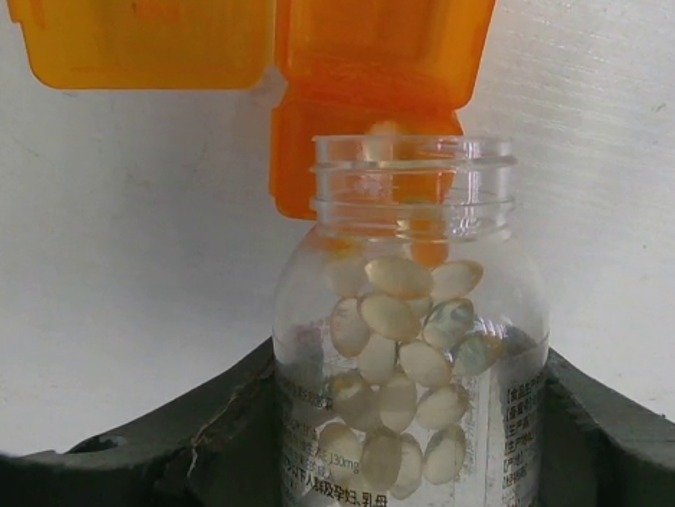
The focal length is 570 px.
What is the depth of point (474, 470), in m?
0.096
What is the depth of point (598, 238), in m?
0.164
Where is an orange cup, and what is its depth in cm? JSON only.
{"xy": [382, 46], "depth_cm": 10.8}
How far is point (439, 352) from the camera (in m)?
0.094
